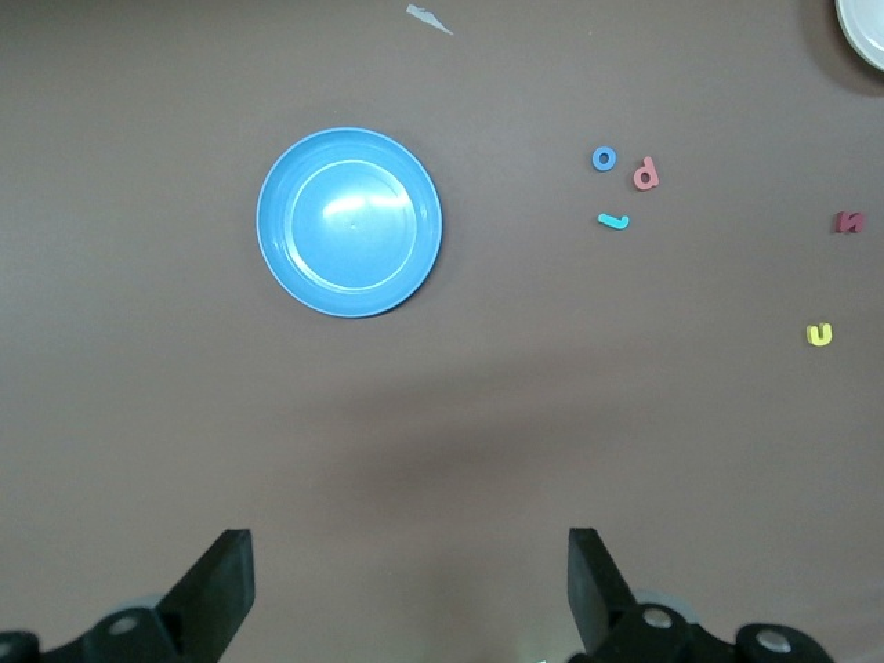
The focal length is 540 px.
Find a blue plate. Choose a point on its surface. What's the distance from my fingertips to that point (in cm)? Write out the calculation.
Where the fingertips would meet: at (412, 539), depth ≈ 16.4 cm
Blue plate: at (348, 200), depth ≈ 58.3 cm
Ahead = object depth − fingertip depth = 58.3 − 16.4 = 41.9 cm
Right of the fingertips ≈ -9.6 cm
Down from the fingertips ≈ -21.1 cm
Total distance = √(ahead² + right² + down²) = √(41.9² + (-9.6)² + (-21.1)²) = 47.9 cm
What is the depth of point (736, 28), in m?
0.557
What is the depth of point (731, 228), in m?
0.590
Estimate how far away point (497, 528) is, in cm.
64.5
